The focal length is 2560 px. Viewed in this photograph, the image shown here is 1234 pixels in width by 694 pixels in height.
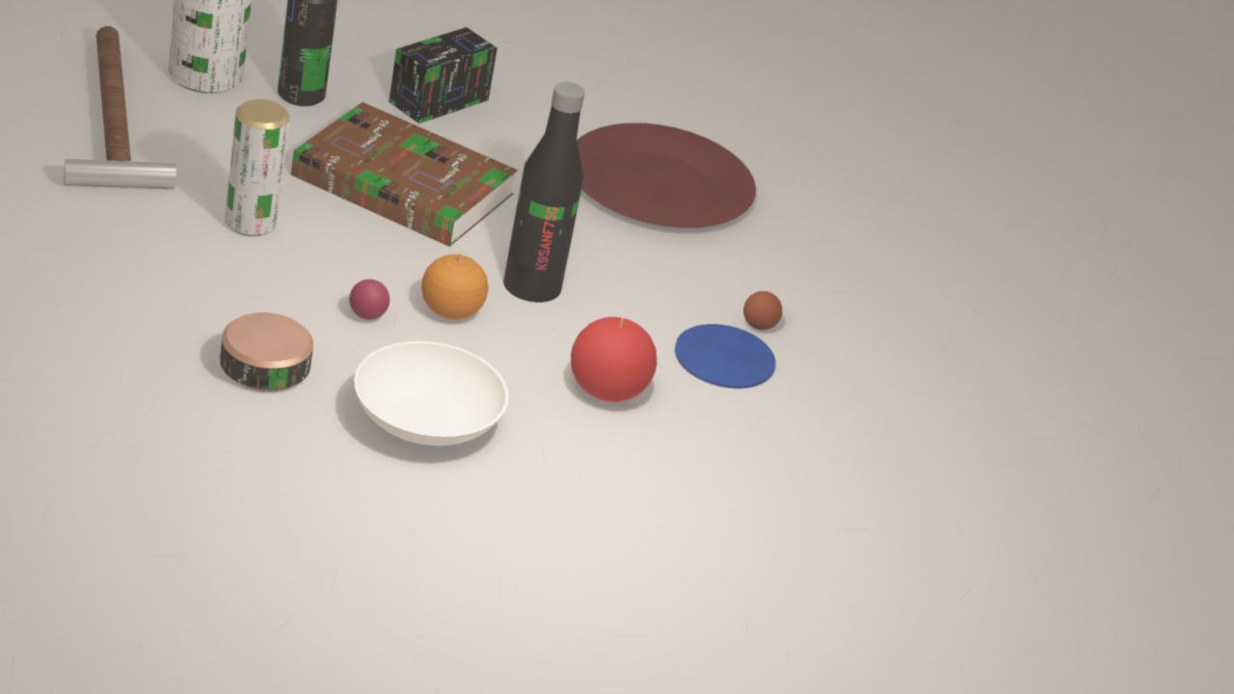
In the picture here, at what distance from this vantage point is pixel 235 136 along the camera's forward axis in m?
2.519

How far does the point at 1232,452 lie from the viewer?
2570 millimetres

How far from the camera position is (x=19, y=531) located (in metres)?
2.163

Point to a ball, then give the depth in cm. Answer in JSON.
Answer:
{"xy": [763, 310], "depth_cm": 257.3}

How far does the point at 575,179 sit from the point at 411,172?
0.800ft

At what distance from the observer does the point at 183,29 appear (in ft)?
8.980

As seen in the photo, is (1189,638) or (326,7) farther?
(326,7)

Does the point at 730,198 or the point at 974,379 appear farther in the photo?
the point at 730,198

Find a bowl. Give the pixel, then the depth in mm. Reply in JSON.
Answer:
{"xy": [430, 392], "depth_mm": 2412}

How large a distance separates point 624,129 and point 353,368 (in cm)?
55.6

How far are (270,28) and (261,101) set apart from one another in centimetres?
40.8

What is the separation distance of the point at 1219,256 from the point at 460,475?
1010 mm

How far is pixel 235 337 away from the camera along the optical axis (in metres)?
2.376

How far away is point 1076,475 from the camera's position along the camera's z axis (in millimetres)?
2492

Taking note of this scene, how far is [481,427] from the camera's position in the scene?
7.646ft

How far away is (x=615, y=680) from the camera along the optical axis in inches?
84.37

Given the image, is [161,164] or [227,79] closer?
[161,164]

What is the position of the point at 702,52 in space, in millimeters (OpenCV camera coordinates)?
(102, -351, 3050)

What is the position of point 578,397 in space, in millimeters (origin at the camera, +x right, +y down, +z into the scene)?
(-36, 48, 2453)
